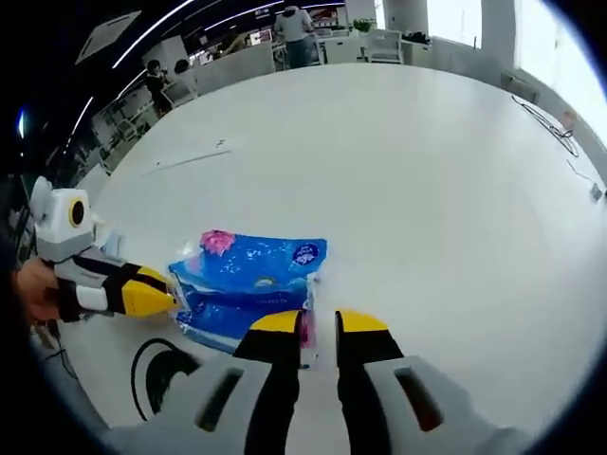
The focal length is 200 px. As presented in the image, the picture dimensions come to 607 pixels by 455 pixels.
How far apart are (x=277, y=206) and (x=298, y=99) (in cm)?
31.5

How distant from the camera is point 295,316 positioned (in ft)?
0.33

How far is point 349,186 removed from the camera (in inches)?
8.20

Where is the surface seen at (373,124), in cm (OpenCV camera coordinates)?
(9.3, -15.2, 27.7)

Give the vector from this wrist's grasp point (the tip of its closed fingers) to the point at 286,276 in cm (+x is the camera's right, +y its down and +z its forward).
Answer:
(-3.2, -1.2, 2.6)

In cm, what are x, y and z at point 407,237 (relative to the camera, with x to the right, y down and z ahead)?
(8.3, 1.4, 16.4)

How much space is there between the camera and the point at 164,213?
0.24 meters

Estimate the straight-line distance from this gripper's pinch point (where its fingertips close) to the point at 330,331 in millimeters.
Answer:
25

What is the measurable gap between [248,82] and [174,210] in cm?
66.5

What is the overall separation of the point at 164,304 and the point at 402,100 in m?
0.49

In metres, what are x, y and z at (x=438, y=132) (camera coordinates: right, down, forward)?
(0.199, -0.142, 0.250)

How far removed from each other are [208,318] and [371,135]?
295 mm

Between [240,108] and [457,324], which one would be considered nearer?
[457,324]

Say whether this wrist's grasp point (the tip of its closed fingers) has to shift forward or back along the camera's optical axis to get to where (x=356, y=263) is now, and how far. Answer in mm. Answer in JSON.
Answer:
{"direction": "forward", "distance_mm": 31}

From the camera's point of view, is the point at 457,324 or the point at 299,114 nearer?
the point at 457,324

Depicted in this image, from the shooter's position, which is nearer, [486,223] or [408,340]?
[408,340]

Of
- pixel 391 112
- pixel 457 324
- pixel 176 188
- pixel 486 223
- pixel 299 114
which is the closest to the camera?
pixel 457 324

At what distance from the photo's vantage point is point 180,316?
0.440 feet

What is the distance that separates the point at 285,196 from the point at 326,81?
0.44 meters

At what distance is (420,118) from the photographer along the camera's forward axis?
28.0 centimetres

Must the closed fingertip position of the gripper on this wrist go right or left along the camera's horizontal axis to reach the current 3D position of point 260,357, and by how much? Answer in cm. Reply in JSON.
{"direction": "left", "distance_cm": 3.3}

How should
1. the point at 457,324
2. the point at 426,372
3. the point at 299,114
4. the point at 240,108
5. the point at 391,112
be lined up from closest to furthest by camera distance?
the point at 426,372 < the point at 457,324 < the point at 391,112 < the point at 299,114 < the point at 240,108

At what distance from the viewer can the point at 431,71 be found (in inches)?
19.88

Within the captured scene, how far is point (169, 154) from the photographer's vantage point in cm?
36.8

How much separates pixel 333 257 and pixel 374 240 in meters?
0.04

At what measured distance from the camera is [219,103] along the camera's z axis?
20.33 inches

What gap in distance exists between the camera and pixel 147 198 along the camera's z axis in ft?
0.92
